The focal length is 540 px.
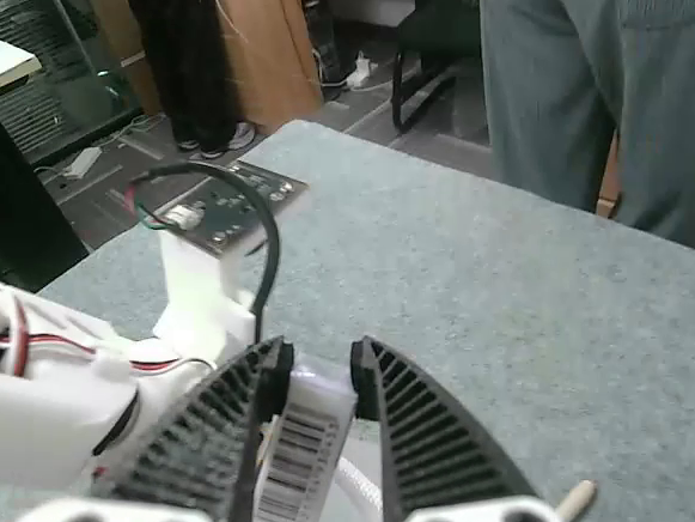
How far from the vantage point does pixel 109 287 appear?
23.57 inches

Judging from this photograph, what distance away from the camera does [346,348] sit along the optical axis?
472 mm

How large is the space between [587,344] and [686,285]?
10.2 cm

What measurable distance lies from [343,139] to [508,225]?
0.893ft

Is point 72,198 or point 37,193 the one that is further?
point 72,198

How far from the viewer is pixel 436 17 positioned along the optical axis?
1.713 meters

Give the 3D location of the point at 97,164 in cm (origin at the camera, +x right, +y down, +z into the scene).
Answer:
(-102.1, -39.4, 224.1)

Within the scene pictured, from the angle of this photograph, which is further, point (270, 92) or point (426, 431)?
point (270, 92)

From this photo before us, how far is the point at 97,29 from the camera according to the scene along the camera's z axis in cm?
217.7

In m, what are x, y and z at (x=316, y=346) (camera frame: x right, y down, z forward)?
(-0.028, 0.076, 0.481)

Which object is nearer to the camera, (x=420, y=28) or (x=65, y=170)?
(x=420, y=28)

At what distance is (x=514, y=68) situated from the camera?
66.0 cm

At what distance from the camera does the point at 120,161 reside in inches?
87.71

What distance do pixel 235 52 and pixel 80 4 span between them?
69.0cm

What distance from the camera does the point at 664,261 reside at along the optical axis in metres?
0.468

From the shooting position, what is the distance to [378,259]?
0.542m

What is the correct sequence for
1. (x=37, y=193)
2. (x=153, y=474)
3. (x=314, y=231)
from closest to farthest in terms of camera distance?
1. (x=153, y=474)
2. (x=314, y=231)
3. (x=37, y=193)

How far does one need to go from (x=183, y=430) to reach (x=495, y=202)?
514 millimetres

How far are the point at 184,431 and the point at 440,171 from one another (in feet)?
1.837

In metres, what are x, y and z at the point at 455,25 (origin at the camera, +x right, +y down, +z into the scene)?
(0.323, -0.706, 1.638)

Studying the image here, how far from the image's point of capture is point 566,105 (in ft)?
2.169

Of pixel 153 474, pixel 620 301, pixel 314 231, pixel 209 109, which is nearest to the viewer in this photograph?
pixel 153 474

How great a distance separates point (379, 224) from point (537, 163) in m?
0.280
